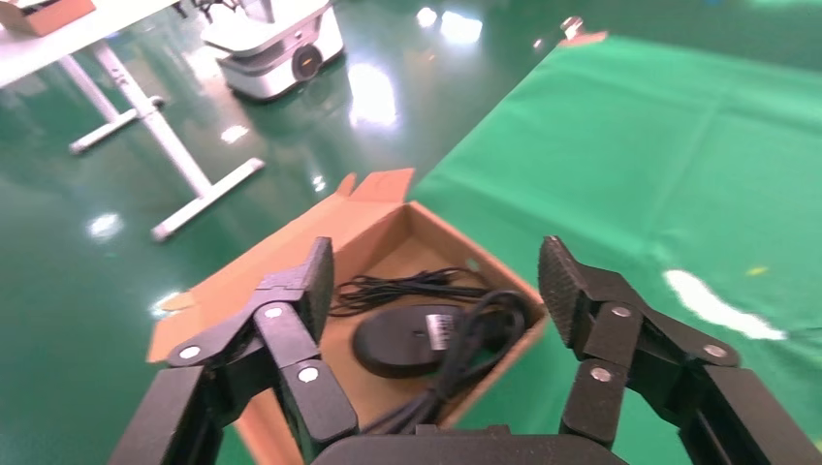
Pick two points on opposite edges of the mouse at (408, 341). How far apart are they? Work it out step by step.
Physical span: about 6.2 cm
Edges: (408, 305), (408, 377)
Apparent span = 377 - 305 = 72 px
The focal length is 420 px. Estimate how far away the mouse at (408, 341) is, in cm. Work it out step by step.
Depth = focal length * physical span / apparent span = 420 * 6.2 / 72 = 36.2 cm
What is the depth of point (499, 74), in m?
2.102
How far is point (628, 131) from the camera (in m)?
0.520
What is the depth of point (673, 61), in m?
0.589
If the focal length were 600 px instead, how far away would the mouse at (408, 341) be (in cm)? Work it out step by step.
Depth = focal length * physical span / apparent span = 600 * 6.2 / 72 = 51.7 cm
